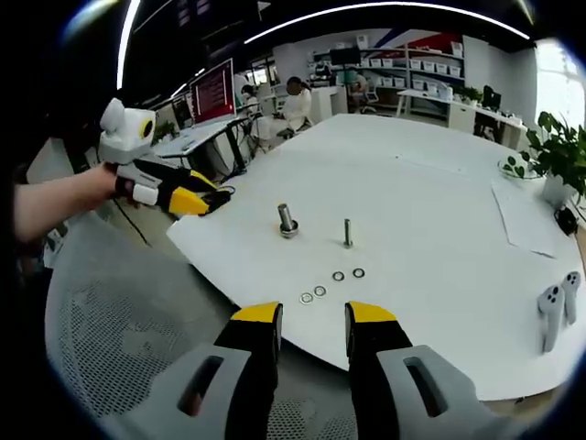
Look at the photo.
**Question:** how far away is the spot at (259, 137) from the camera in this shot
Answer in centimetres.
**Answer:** About 230.8 centimetres

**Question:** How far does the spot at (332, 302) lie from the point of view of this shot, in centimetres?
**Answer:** About 26.3 centimetres

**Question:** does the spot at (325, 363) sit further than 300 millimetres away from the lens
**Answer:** No

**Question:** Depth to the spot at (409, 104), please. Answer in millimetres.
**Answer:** About 3845 millimetres

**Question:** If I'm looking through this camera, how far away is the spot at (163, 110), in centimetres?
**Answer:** About 349.1 centimetres

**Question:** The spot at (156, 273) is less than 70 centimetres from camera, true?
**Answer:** Yes

